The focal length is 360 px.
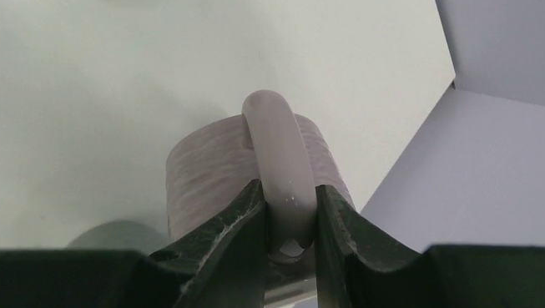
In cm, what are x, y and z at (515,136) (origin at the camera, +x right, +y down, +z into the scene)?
(34.5, -2.5, 48.3)

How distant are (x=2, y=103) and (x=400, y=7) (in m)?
0.410

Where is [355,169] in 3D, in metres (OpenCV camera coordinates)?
(0.113, 0.020, 0.480)

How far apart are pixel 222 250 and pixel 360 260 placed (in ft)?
0.091

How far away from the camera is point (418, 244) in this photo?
0.475 metres

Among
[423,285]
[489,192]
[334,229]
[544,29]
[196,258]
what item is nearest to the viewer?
[423,285]

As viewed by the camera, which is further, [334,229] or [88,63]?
[88,63]

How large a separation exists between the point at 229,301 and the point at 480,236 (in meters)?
0.464

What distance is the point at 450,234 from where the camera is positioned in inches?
18.09

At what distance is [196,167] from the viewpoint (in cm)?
16.1

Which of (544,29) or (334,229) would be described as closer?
(334,229)

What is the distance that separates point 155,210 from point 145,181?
31mm

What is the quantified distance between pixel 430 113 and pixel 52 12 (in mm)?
534

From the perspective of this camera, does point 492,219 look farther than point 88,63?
Yes

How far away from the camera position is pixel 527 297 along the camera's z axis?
0.030m

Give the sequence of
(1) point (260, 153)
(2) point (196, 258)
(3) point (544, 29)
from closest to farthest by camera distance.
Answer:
1. (2) point (196, 258)
2. (1) point (260, 153)
3. (3) point (544, 29)

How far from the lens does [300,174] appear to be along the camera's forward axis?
0.387 feet

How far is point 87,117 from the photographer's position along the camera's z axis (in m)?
0.266

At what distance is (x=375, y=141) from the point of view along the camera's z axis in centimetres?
49.0

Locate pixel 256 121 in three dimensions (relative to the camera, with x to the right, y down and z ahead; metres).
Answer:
(-0.005, -0.012, 0.131)

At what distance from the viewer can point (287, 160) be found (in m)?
0.119

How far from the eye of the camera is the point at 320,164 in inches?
6.23

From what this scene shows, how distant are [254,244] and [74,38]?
0.719 feet
